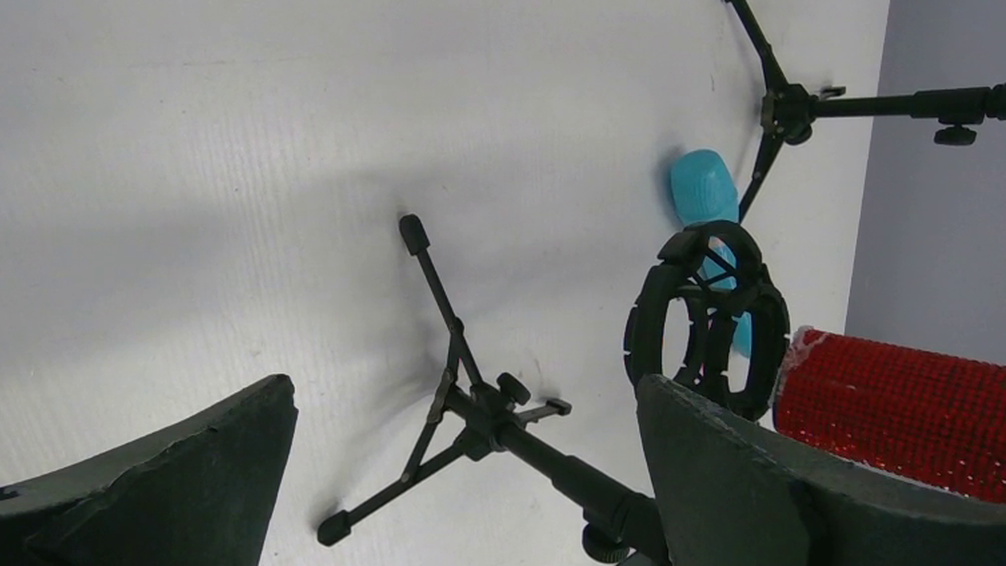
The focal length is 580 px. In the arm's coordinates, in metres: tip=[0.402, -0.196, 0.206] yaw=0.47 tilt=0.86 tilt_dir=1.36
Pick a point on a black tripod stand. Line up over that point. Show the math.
Black tripod stand: at (959, 108)
Going straight down, the gripper lands at: (261, 279)
Offset right in the image ≈ 0.419 m
Offset up in the image ≈ 0.094 m
Image right, in the arm's axes = (cos(yaw), sin(yaw)) = (cos(0.47), sin(0.47)) = (0.892, 0.453)
Image up, in the arm's axes = (-sin(yaw), cos(yaw)) = (-0.453, 0.892)
Move = offset right × image right + offset up × image up = 0.419 × (0.892, 0.453) + 0.094 × (-0.453, 0.892) = (0.331, 0.274) m
Goal = tip + move = (0.402, -0.196) + (0.331, 0.274) = (0.733, 0.078) m
Length of the move = √(0.331² + 0.274²) = 0.430 m
Lined up before the move (within 0.02 m)? 0.430 ≥ 0.02, so no
